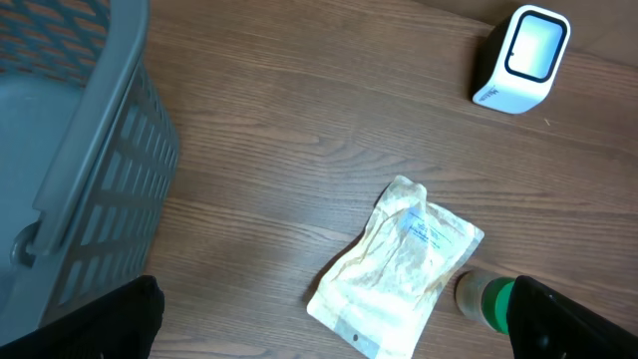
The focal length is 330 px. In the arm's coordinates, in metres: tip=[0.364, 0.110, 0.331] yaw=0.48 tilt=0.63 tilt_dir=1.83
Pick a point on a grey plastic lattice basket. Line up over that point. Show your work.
Grey plastic lattice basket: at (90, 143)
Going straight down, the gripper lands at: (276, 246)
Offset right in the image ~ -0.104 m
Offset up in the image ~ 0.061 m
Image right, in the arm's axes = (cos(yaw), sin(yaw)) = (cos(0.48), sin(0.48)) = (0.887, 0.462)
Image up, in the arm's axes = (-sin(yaw), cos(yaw)) = (-0.462, 0.887)
Move = offset right * image right + offset up * image up = -0.104 * (0.887, 0.462) + 0.061 * (-0.462, 0.887) = (-0.120, 0.006) m
New position = tip + move = (0.364, 0.110) + (-0.120, 0.006) = (0.244, 0.116) m
Distance to move = sqrt((-0.120)**2 + 0.006**2) = 0.120 m
Already lined up (within 0.02 m)? 0.120 >= 0.02, so no
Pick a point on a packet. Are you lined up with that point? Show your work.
Packet: at (373, 300)
Going straight down, the gripper lands at: (276, 246)
Offset right in the image ~ 0.123 m
Offset up in the image ~ -0.066 m
Image right, in the arm's axes = (cos(yaw), sin(yaw)) = (cos(0.48), sin(0.48)) = (0.887, 0.462)
Image up, in the arm's axes = (-sin(yaw), cos(yaw)) = (-0.462, 0.887)
Move = offset right * image right + offset up * image up = 0.123 * (0.887, 0.462) + (-0.066) * (-0.462, 0.887) = (0.140, -0.002) m
New position = tip + move = (0.364, 0.110) + (0.140, -0.002) = (0.504, 0.108) m
Distance to move = sqrt(0.140**2 + (-0.002)**2) = 0.140 m
Lined up (within 0.02 m)? 0.140 >= 0.02, so no
